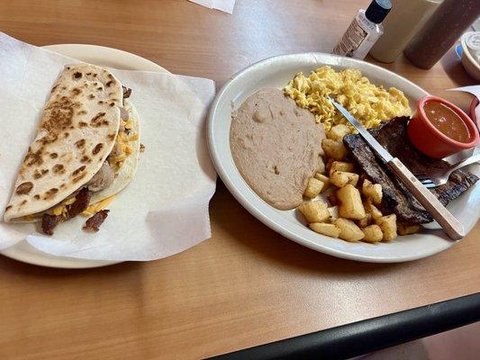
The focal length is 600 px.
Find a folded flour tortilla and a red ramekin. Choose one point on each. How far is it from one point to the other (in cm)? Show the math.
Folded flour tortilla: pixel (77, 147), depth ~ 58.2 cm
Red ramekin: pixel (436, 136), depth ~ 64.9 cm
Offset across the image ~ 36.8 cm
Depth offset = 64.9 - 58.2 = 6.7 cm
Straight-line distance = sqrt(offset across the image**2 + depth offset**2) = sqrt(36.8**2 + 6.7**2) = 37.4 cm
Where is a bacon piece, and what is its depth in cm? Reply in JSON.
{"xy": [70, 211], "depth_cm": 54.8}
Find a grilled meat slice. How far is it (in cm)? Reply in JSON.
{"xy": [412, 162], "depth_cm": 67.2}
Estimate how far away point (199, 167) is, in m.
0.600
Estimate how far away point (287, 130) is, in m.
0.662
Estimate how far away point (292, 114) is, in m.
0.683
